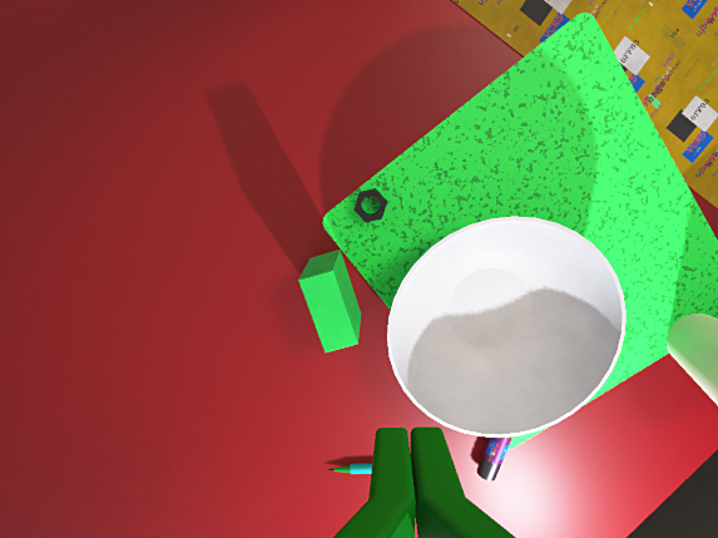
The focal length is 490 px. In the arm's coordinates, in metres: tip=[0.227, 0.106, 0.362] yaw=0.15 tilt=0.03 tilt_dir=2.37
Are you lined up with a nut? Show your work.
Nut: at (366, 215)
Where the gripper would land: (389, 234)
Gap right in the picture ≈ -0.020 m
Gap up in the picture ≈ 0.020 m
Picture right, in the arm's axes = (cos(yaw), sin(yaw)) = (cos(0.15), sin(0.15)) = (0.989, 0.149)
Picture up, in the arm's axes = (-sin(yaw), cos(yaw)) = (-0.149, 0.989)
Move = gap right × picture right + gap up × picture up = -0.020 × (0.989, 0.149) + 0.020 × (-0.149, 0.989) = (-0.023, 0.017) m
Goal = tip + move = (0.227, 0.106) + (-0.023, 0.017) = (0.204, 0.123) m
Distance to move = √((-0.023)² + 0.017²) = 0.029 m
Lined up (within 0.02 m)? 0.029 ≥ 0.02, so no
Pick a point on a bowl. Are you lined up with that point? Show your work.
Bowl: at (506, 326)
Where the gripper would land: (389, 234)
Gap right in the picture ≈ 0.113 m
Gap up in the picture ≈ -0.088 m
Picture right, in the arm's axes = (cos(yaw), sin(yaw)) = (cos(0.15), sin(0.15)) = (0.989, 0.149)
Picture up, in the arm's axes = (-sin(yaw), cos(yaw)) = (-0.149, 0.989)
Move = gap right × picture right + gap up × picture up = 0.113 × (0.989, 0.149) + (-0.088) × (-0.149, 0.989) = (0.125, -0.070) m
Goal = tip + move = (0.227, 0.106) + (0.125, -0.070) = (0.352, 0.036) m
Distance to move = √(0.125² + (-0.070)²) = 0.143 m
Lined up (within 0.02 m)? 0.143 ≥ 0.02, so no
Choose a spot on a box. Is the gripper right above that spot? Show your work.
Box: at (331, 301)
Where the gripper would land: (389, 234)
Gap right in the picture ≈ -0.047 m
Gap up in the picture ≈ -0.039 m
Picture right, in the arm's axes = (cos(yaw), sin(yaw)) = (cos(0.15), sin(0.15)) = (0.989, 0.149)
Picture up, in the arm's axes = (-sin(yaw), cos(yaw)) = (-0.149, 0.989)
Move = gap right × picture right + gap up × picture up = -0.047 × (0.989, 0.149) + (-0.039) × (-0.149, 0.989) = (-0.041, -0.046) m
Goal = tip + move = (0.227, 0.106) + (-0.041, -0.046) = (0.186, 0.060) m
Distance to move = √((-0.041)² + (-0.046)²) = 0.062 m
Lined up (within 0.02 m)? 0.062 ≥ 0.02, so no
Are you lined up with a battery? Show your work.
Battery: at (493, 457)
Where the gripper would land: (389, 234)
Gap right in the picture ≈ 0.106 m
Gap up in the picture ≈ -0.224 m
Picture right, in the arm's axes = (cos(yaw), sin(yaw)) = (cos(0.15), sin(0.15)) = (0.989, 0.149)
Picture up, in the arm's axes = (-sin(yaw), cos(yaw)) = (-0.149, 0.989)
Move = gap right × picture right + gap up × picture up = 0.106 × (0.989, 0.149) + (-0.224) × (-0.149, 0.989) = (0.138, -0.206) m
Goal = tip + move = (0.227, 0.106) + (0.138, -0.206) = (0.365, -0.100) m
Distance to move = √(0.138² + (-0.206)²) = 0.248 m
Lined up (within 0.02 m)? 0.248 ≥ 0.02, so no
